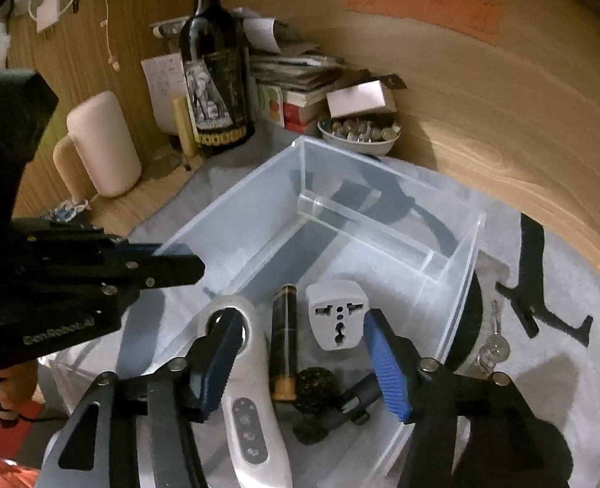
**In this picture, how far from the camera is the dark cylindrical tube near (x=284, y=342) in cm? Round it. Number only.**
15

**Which sits further from the lens, the white travel adapter near (x=338, y=313) or the cream cylinder near (x=103, y=145)?**
cream cylinder

**I want the one farther from the camera, the spot at (x=180, y=389) or the spot at (x=101, y=132).**
spot at (x=101, y=132)

**I want to know how far the spot at (x=201, y=285) is from the camera. Measure in cm. Round it. Number only.**
19

**Tell me how far into the scene the spot at (x=277, y=169) sits, measured from the camera. Measure in cm. Round it. Number only.**
20

